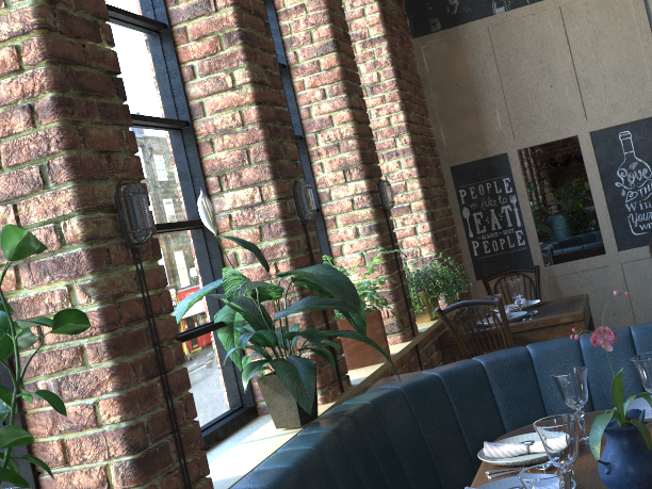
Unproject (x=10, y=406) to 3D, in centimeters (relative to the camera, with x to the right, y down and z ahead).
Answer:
(-57, 29, 169)

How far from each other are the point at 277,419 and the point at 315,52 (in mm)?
2046

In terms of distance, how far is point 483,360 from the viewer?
3.28 meters

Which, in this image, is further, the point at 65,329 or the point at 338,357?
the point at 338,357

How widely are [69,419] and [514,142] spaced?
14.8 ft

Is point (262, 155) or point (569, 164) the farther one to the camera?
point (569, 164)

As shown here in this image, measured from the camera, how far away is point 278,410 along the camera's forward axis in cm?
280

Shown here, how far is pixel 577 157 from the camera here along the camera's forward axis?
5.93 meters

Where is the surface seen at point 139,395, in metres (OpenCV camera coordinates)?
(-0.40, 0.32, 2.01)

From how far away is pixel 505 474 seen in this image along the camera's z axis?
7.91 ft

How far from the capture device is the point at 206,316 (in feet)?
10.1

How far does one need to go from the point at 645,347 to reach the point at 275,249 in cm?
127

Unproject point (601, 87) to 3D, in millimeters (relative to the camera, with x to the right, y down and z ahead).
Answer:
(1710, -976, 5862)

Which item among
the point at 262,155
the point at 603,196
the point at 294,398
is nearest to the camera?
the point at 294,398

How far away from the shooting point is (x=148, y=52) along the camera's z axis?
3074 millimetres

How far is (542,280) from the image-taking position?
19.8 feet

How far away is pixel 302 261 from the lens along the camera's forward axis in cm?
318

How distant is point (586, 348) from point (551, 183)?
2921 millimetres

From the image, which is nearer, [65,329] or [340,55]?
[65,329]

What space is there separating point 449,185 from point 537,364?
9.93 feet

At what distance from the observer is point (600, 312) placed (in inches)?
235

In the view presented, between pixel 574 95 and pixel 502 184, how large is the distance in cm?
72

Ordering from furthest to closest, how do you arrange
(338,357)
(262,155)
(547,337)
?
(547,337)
(338,357)
(262,155)
